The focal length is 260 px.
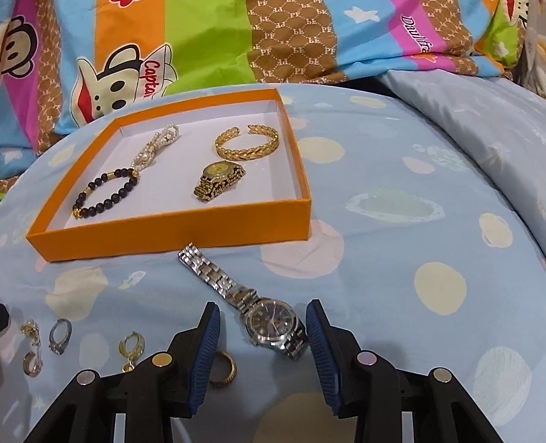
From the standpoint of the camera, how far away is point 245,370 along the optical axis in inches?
4.04

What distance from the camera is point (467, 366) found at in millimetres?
89

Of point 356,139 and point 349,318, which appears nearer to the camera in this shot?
point 349,318

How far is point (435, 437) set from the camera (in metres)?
0.037

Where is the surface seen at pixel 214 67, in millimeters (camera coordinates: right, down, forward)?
(-91, -253, 366)

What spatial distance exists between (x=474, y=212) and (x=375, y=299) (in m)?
0.125

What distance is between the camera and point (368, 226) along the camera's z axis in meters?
0.159

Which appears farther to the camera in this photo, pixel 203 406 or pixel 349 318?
pixel 349 318

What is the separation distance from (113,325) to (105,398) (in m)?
0.074

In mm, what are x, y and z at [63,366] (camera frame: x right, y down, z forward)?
(-123, 81, 98)

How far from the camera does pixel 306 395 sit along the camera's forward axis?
9.3 centimetres

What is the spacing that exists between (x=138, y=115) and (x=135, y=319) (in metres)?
0.261

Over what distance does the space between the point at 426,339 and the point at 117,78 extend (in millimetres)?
526

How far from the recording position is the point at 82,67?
0.314m

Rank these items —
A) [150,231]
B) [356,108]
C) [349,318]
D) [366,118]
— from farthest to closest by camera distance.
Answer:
[356,108]
[366,118]
[150,231]
[349,318]

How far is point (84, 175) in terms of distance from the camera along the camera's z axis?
21.4cm

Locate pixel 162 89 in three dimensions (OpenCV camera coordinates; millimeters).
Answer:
(-179, -226, 371)

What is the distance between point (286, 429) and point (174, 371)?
5.6 centimetres

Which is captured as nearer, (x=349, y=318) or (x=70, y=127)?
(x=349, y=318)

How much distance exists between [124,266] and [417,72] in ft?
1.591

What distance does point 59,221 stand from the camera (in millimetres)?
172

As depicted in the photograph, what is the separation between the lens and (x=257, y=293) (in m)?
0.131

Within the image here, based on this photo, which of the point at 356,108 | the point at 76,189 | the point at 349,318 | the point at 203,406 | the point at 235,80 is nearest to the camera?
the point at 203,406
